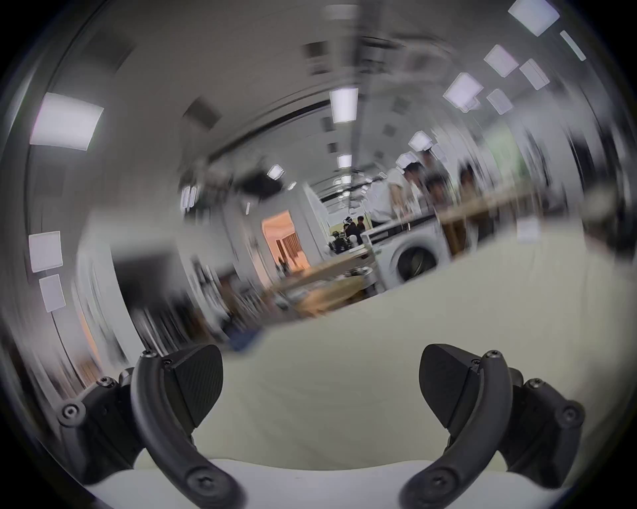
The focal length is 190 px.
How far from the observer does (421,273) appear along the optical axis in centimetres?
131.4

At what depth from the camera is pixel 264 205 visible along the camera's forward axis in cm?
637.4

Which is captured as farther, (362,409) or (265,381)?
(265,381)

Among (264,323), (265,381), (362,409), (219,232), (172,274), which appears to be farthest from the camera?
(219,232)

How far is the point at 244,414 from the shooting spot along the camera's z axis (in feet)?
1.242

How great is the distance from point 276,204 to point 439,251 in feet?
19.237

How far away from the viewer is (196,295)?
4054 millimetres

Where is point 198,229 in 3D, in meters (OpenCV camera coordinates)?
(-3.676, -0.788, 5.024)

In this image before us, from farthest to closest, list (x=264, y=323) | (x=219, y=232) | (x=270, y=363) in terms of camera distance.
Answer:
1. (x=219, y=232)
2. (x=264, y=323)
3. (x=270, y=363)

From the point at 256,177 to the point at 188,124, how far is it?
2429 mm

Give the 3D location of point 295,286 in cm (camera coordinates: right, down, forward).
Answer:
(-18.9, 25.4, 150.8)

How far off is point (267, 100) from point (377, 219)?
3.899m

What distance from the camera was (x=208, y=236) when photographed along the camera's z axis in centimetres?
528.8

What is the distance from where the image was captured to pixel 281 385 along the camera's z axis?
1.561 ft

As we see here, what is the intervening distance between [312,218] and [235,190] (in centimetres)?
263.9

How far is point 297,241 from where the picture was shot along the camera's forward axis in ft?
20.978

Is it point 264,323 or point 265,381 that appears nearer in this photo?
point 265,381

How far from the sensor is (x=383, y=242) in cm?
130.1

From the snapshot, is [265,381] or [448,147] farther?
[448,147]

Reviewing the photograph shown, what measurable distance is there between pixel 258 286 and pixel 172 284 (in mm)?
2704

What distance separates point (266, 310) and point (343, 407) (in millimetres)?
4422

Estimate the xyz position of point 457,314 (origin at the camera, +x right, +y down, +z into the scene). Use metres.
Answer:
(0.381, 0.163, 0.412)

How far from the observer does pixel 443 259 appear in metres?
1.258
